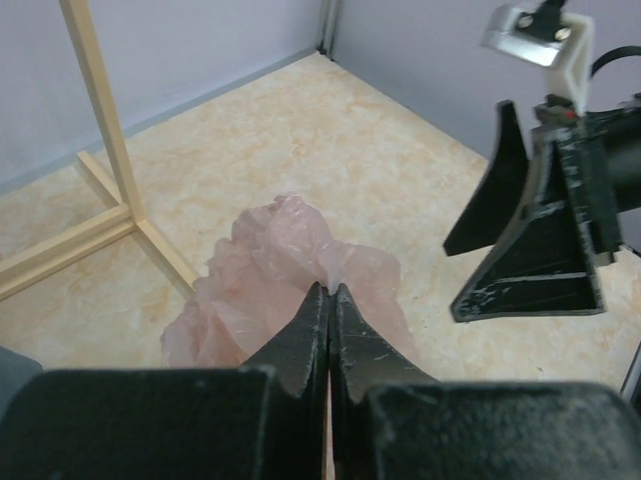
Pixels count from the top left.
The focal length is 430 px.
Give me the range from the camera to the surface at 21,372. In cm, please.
Somewhere near 31.4 cm.
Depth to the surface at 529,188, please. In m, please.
It's roughly 0.215 m from the lens.
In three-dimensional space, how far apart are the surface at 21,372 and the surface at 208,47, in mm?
Around 549 mm, point to point.
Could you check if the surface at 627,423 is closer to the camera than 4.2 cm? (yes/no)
Yes.
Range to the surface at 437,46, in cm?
Estimated at 73.6 cm.
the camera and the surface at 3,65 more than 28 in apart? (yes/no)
No.
